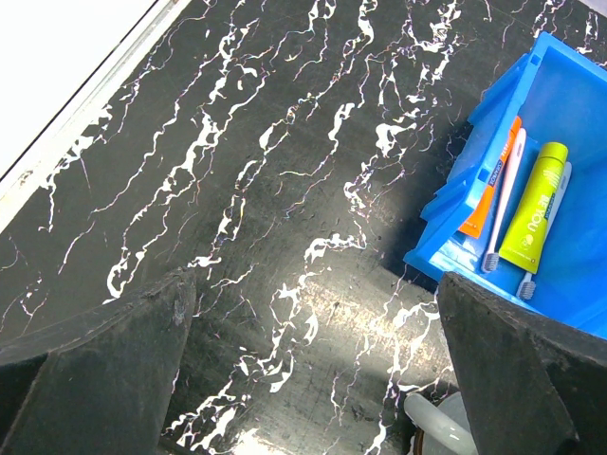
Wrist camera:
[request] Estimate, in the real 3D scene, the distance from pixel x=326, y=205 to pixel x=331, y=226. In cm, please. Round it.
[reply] ~2 cm.
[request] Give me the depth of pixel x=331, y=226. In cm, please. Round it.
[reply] ~41 cm.
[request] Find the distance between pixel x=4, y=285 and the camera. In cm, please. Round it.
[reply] ~35 cm.
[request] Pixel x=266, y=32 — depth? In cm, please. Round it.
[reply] ~45 cm.
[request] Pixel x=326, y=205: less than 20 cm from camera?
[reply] No.
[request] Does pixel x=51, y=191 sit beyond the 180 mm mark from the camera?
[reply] Yes.
